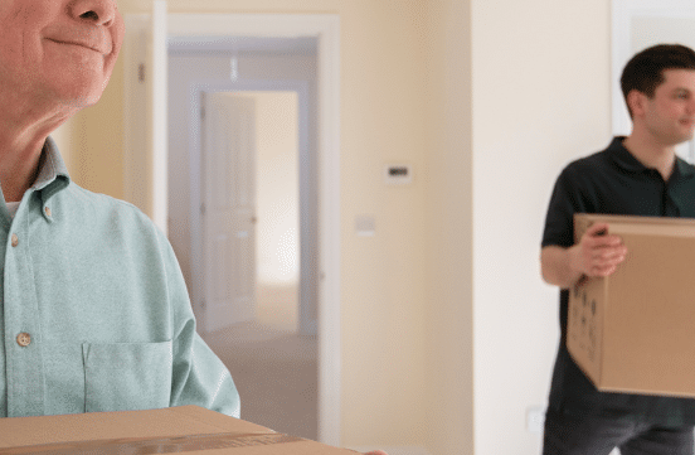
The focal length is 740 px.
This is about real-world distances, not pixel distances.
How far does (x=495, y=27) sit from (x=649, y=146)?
1.10 metres

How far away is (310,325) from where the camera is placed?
6.88m

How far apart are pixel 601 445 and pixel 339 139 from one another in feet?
6.81

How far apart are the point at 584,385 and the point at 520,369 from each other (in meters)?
1.13

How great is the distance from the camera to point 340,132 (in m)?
3.74

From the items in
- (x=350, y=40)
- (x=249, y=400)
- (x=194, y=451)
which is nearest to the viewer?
(x=194, y=451)

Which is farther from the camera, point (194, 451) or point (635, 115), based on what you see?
point (635, 115)

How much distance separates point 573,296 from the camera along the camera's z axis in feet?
6.75

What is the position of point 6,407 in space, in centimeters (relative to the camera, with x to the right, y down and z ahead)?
(-32, 17, 68)

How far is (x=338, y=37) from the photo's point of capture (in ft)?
12.1

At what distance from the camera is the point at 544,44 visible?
307 centimetres

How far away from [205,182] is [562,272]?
4.82 m

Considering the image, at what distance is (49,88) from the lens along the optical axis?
2.34ft

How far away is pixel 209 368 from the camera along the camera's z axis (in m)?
0.99

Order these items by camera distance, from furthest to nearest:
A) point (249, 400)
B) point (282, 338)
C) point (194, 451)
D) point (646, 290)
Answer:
point (282, 338), point (249, 400), point (646, 290), point (194, 451)

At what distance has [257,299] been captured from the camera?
8182 millimetres

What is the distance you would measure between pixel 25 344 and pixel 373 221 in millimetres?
3130

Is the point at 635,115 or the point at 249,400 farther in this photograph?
the point at 249,400

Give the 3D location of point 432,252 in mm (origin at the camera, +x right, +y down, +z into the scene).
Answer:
(413, 119, 3757)

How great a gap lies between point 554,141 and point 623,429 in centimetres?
138

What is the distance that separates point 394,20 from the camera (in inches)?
147

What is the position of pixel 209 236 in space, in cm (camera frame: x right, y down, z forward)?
(-122, 7, 645)

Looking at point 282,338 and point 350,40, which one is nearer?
point 350,40
